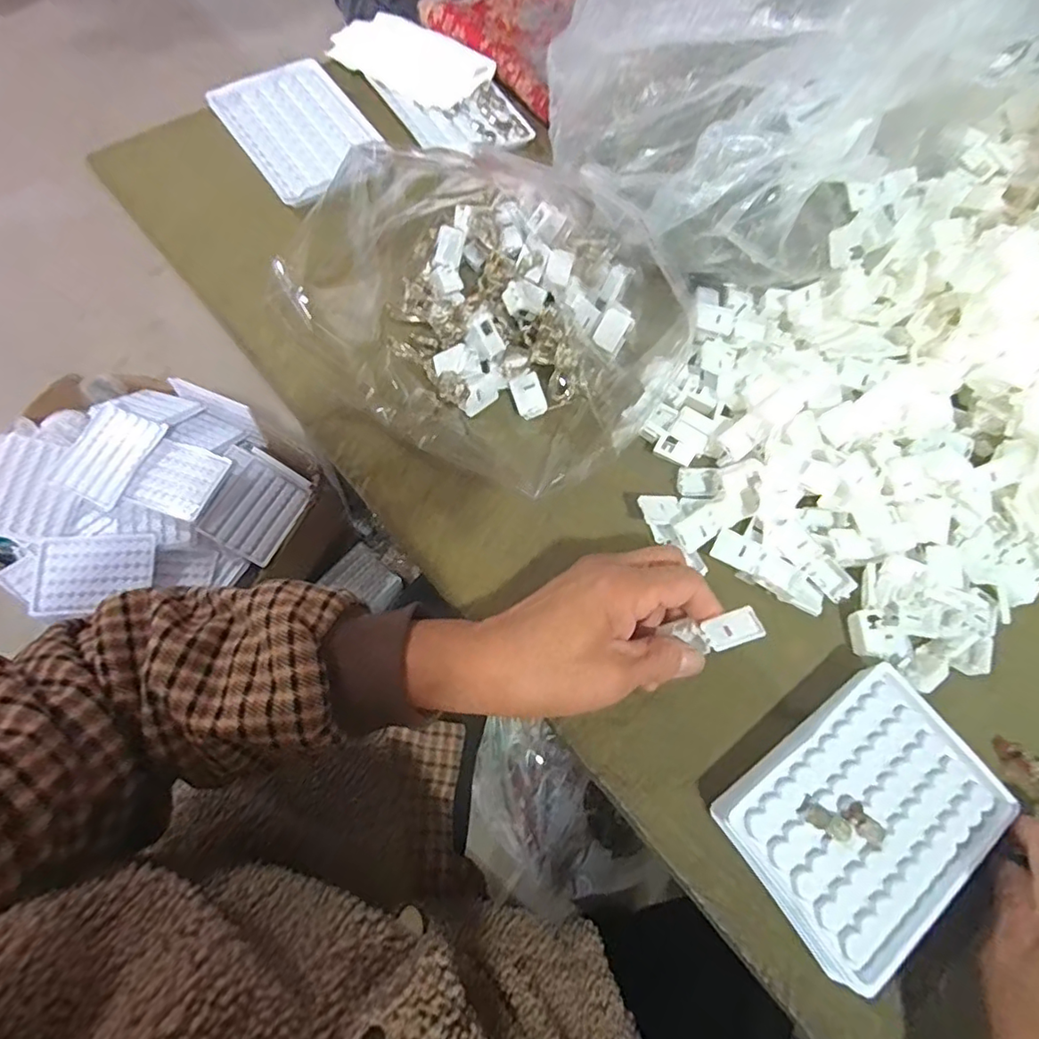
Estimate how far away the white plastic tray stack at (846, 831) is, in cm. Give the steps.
Edge pixels: (784, 916), (969, 746)
True size ≈ 13.0 cm
Size in the image = √((969 - 784)² + (916 - 746)²) = 251 px
Focal length ≈ 580 px
Distance from the camera = focal length × true size / size in the image = 580 × 13.0 / 251 = 30.0 cm
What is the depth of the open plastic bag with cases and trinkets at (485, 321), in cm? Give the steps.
Edge pixels: (320, 196), (651, 412)
True size ≈ 26.0 cm
Size in the image = √((651 - 320)² + (412 - 196)²) = 395 px
Distance from the camera = focal length × true size / size in the image = 580 × 26.0 / 395 = 38.2 cm
